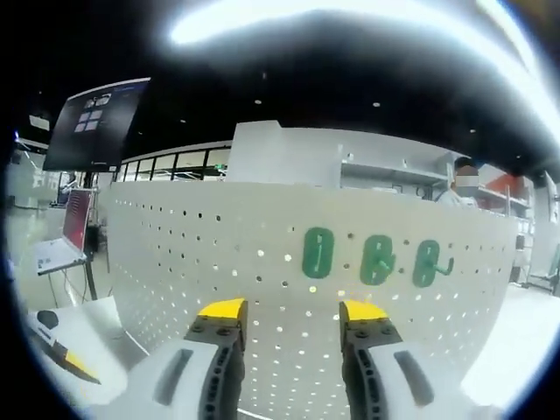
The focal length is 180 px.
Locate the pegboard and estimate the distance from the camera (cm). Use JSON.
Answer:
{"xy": [219, 254], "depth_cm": 17.7}

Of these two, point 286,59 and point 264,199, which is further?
point 286,59

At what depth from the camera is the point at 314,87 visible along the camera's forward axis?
6.299 ft

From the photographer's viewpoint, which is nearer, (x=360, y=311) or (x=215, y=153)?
(x=360, y=311)

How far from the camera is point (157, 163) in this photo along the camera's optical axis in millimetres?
4109

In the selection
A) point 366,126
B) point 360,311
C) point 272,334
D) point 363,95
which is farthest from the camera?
point 366,126

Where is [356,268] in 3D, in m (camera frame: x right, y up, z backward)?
(0.056, -0.046, -0.147)

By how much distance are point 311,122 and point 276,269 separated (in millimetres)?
2859

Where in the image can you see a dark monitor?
[98, 124]

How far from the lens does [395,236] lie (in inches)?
5.51

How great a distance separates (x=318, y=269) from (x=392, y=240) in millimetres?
69

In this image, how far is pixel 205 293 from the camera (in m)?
0.181

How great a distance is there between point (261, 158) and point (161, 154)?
11.143 feet

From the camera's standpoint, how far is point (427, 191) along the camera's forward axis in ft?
7.139

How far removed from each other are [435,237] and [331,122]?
9.271 feet

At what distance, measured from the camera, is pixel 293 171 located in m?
2.649

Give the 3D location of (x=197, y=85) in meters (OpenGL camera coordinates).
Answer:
(-1.325, 1.844, -1.909)

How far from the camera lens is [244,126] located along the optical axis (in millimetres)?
2796

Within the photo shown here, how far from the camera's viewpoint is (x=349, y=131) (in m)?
2.512
